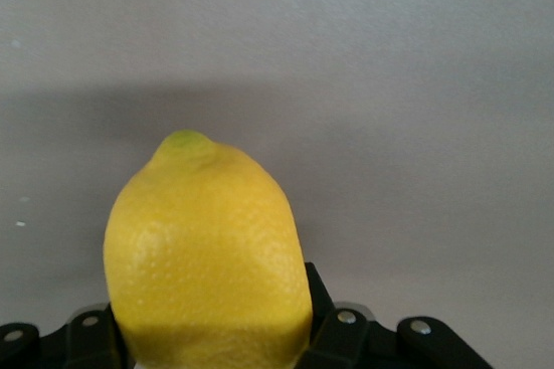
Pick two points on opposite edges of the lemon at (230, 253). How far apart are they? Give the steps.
Actual size ≈ 5.7 cm
Edges: (104, 253), (301, 253)
Size in the image = 301 - 104 = 197 px
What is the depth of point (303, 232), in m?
0.214
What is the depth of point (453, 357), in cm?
9.3
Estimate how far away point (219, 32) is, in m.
0.193
